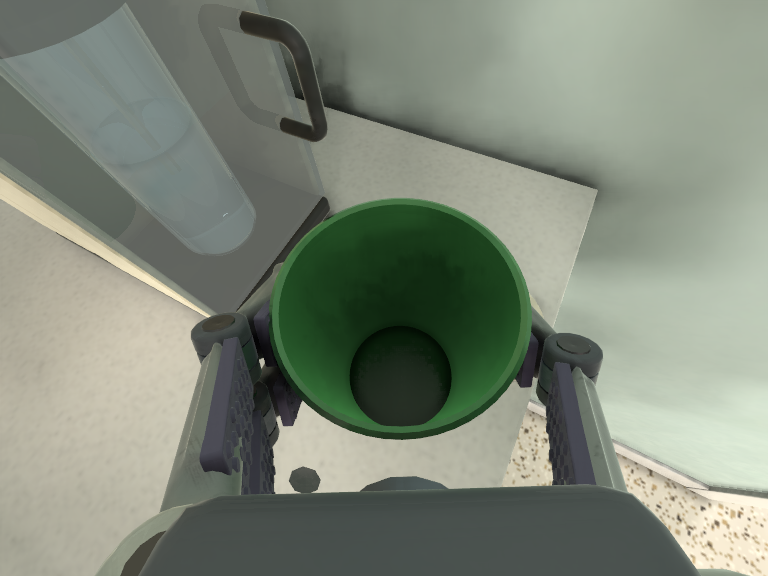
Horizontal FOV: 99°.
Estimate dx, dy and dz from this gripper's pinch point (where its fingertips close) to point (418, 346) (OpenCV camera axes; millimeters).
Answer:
(16, 23, 68)

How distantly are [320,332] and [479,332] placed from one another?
67 millimetres

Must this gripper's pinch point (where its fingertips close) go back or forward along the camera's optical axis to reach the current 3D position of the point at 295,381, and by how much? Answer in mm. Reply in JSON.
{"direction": "back", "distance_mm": 44}

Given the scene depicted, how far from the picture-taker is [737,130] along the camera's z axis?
0.795ft

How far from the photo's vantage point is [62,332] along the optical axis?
28.7cm

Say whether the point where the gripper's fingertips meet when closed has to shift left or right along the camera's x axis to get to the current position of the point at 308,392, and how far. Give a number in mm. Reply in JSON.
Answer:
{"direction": "left", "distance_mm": 25}

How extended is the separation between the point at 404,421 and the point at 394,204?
12.3 centimetres

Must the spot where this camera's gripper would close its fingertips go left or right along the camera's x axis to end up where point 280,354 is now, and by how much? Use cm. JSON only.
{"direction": "left", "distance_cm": 3.4}

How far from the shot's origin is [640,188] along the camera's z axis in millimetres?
312

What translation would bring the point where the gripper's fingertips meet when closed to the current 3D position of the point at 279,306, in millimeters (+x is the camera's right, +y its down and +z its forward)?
(-37, -7, -33)

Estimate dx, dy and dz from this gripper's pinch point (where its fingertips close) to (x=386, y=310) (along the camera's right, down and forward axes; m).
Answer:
(-0.004, 0.000, 0.054)

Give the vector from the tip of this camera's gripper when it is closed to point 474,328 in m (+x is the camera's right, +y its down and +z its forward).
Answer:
(0.034, 0.005, 0.009)

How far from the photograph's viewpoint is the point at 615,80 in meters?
0.252

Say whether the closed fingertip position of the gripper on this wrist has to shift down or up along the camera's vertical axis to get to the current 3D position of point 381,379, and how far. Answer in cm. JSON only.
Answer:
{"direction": "down", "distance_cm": 4.1}

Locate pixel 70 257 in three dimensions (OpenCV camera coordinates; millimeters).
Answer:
(-310, -30, 323)

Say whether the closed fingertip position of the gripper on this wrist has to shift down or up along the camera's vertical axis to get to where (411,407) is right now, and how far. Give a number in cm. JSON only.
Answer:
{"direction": "down", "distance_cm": 5.5}

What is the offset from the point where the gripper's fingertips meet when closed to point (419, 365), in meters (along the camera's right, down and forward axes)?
(0.016, 0.034, 0.062)

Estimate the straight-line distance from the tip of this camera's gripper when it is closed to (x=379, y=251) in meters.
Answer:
0.029

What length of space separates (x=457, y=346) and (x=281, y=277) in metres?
0.104

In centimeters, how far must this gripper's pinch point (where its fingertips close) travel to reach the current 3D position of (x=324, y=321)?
3.3
